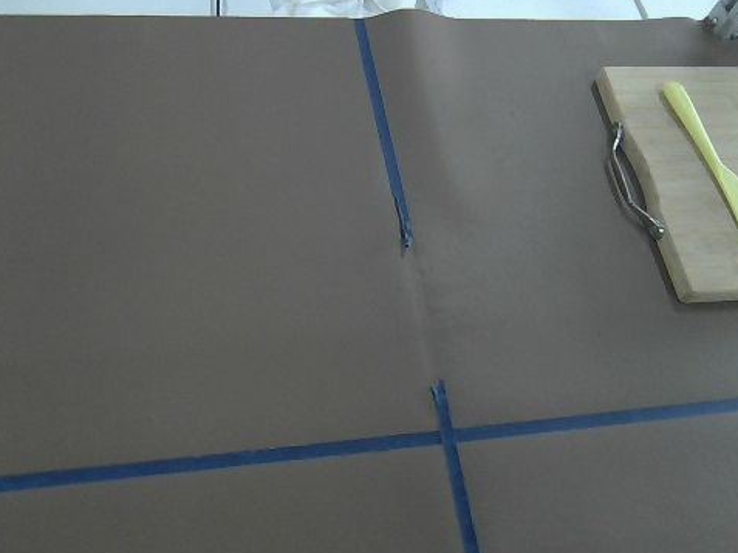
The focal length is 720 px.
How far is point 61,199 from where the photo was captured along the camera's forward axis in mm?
523

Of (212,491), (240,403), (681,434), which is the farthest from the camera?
(681,434)

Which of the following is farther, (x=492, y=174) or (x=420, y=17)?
(x=420, y=17)

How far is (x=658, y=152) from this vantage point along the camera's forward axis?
0.635m

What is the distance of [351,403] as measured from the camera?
489 millimetres

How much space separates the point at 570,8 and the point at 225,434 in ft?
2.296

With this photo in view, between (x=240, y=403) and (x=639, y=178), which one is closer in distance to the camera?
(x=240, y=403)

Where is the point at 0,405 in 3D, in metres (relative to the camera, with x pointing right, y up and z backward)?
(-0.233, -0.081, -0.443)

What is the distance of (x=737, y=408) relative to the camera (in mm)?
544

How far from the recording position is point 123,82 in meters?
0.585

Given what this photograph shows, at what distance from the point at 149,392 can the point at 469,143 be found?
33.7 centimetres

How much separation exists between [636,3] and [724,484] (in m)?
0.645

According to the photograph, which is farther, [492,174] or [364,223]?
[492,174]

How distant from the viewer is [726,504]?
0.504 m

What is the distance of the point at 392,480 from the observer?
46.7cm

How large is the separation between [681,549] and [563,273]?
8.43 inches

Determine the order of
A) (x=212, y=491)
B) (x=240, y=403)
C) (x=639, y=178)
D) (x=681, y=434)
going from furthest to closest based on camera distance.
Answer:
(x=639, y=178) → (x=681, y=434) → (x=240, y=403) → (x=212, y=491)

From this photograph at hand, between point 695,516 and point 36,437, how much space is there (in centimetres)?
44.0

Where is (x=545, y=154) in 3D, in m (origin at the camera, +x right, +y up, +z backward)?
(0.152, 0.105, -0.633)

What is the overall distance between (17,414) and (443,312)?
298 millimetres

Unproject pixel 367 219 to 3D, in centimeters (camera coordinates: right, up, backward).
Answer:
(-0.1, 4.5, -56.5)

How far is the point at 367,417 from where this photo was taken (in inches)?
19.12

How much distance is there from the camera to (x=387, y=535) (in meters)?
0.449
